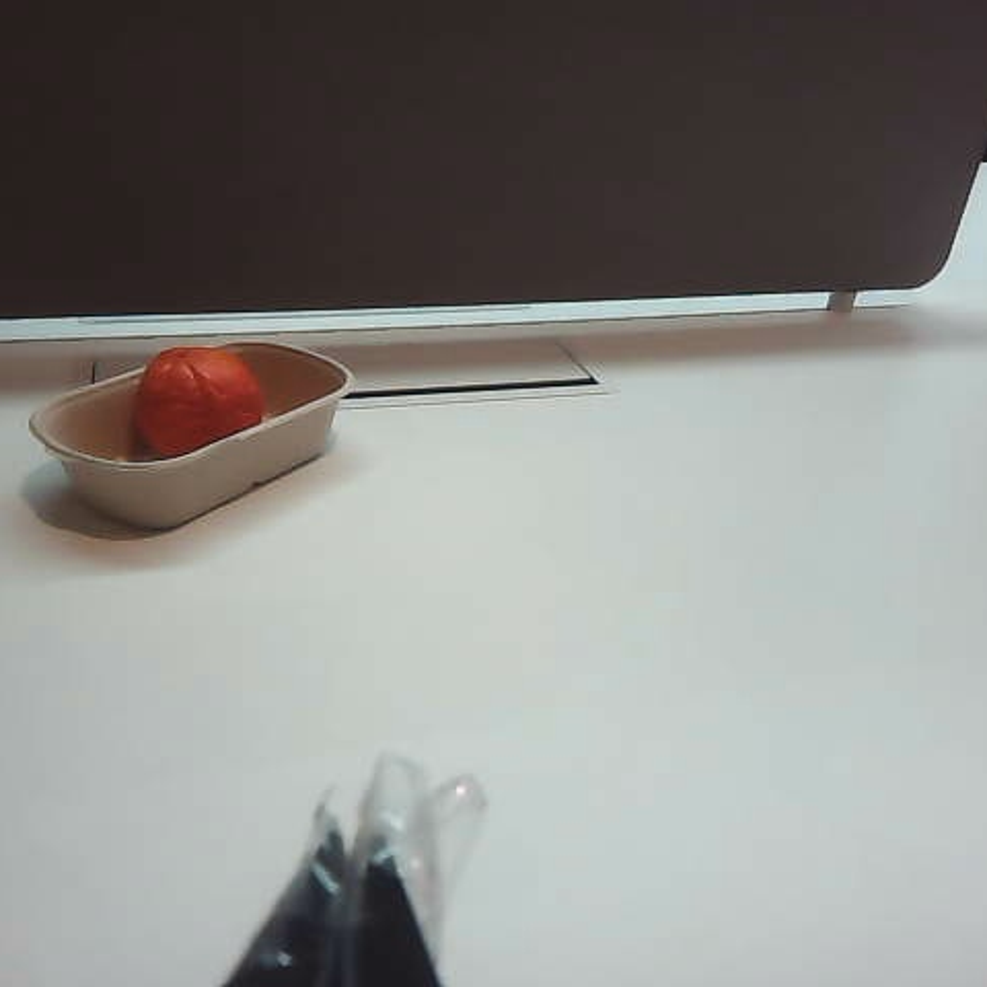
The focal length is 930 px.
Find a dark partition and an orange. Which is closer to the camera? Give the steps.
Dark partition: at (383, 144), depth ≈ 70.0 cm
Orange: at (198, 397), depth ≈ 52.4 cm
Comparison: 52.4 < 70.0
Closer: orange
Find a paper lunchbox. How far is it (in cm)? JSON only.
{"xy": [223, 471], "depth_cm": 51.5}
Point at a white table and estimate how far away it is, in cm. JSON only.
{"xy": [691, 619], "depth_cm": 46.6}
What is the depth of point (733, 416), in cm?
68.3
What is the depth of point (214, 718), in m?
0.39
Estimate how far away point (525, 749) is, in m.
0.38
